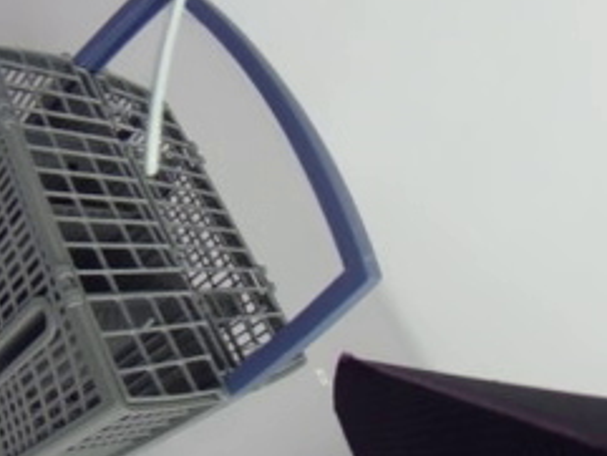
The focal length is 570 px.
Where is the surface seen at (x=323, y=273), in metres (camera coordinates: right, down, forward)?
(0.026, 0.057, 0.733)

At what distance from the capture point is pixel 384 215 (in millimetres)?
862

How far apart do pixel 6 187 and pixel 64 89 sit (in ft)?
0.281

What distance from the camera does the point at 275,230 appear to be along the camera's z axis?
698 mm

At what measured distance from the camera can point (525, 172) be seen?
0.757 m

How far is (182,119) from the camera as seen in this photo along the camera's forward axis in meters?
0.688

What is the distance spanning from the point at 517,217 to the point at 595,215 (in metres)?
0.114

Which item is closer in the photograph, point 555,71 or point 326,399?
point 326,399

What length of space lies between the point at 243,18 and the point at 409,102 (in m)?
0.370

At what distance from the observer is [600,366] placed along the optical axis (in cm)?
68.3

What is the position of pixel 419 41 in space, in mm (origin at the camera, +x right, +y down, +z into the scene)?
(188, -282, 843)

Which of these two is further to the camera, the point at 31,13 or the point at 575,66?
the point at 575,66

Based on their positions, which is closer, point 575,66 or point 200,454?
point 200,454

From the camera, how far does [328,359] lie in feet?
1.999

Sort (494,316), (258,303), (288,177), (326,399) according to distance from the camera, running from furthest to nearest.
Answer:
(288,177)
(494,316)
(326,399)
(258,303)

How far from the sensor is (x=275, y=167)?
833mm

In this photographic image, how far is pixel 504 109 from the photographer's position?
77.3 centimetres

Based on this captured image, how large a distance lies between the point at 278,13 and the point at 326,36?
11.3 cm

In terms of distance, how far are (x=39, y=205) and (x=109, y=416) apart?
0.320 feet

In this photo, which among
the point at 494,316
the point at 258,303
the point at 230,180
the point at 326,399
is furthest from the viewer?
the point at 494,316

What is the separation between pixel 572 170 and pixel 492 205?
128 mm

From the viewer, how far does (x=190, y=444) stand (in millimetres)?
380

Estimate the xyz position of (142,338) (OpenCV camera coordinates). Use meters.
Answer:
(-0.069, 0.049, 0.240)
